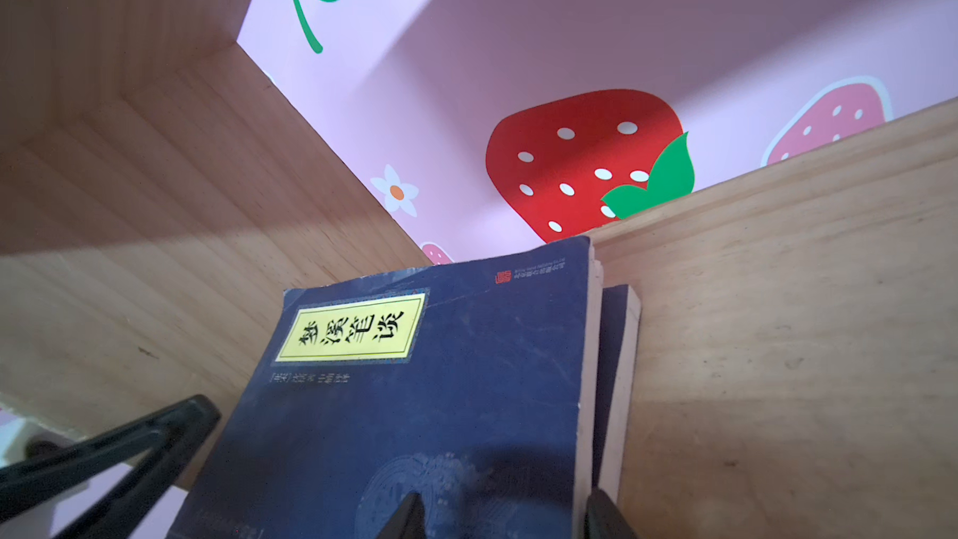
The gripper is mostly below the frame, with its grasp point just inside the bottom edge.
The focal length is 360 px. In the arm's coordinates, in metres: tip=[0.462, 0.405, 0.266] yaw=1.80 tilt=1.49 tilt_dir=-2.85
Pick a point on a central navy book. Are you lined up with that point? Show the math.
Central navy book: at (423, 382)
Going straight down, the gripper lands at: (501, 514)
Offset right in the image ≈ -0.019 m
Offset up in the image ≈ 0.040 m
Image right, in the arm's axes = (cos(yaw), sin(yaw)) = (cos(1.80), sin(1.80)) = (-0.227, 0.974)
Image up, in the arm's axes = (-sin(yaw), cos(yaw)) = (-0.974, -0.227)
Move = offset right × image right + offset up × image up = -0.019 × (-0.227, 0.974) + 0.040 × (-0.974, -0.227) = (-0.035, -0.028) m
New position = tip + move = (0.462, 0.405) + (-0.035, -0.028) = (0.427, 0.377) m
Length of the move = √((-0.035)² + (-0.028)²) = 0.045 m
Lined up (within 0.02 m)? 0.045 ≥ 0.02, so no
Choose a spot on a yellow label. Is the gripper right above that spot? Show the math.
Yellow label: at (367, 329)
Going straight down, the gripper lands at: (501, 514)
Offset right in the image ≈ -0.046 m
Offset up in the image ≈ 0.074 m
Image right, in the arm's axes = (cos(yaw), sin(yaw)) = (cos(1.80), sin(1.80)) = (-0.227, 0.974)
Image up, in the arm's axes = (-sin(yaw), cos(yaw)) = (-0.974, -0.227)
Move = offset right × image right + offset up × image up = -0.046 × (-0.227, 0.974) + 0.074 × (-0.974, -0.227) = (-0.062, -0.062) m
New position = tip + move = (0.462, 0.405) + (-0.062, -0.062) = (0.400, 0.343) m
Length of the move = √((-0.062)² + (-0.062)²) = 0.088 m
Lined up (within 0.02 m)? 0.088 ≥ 0.02, so no
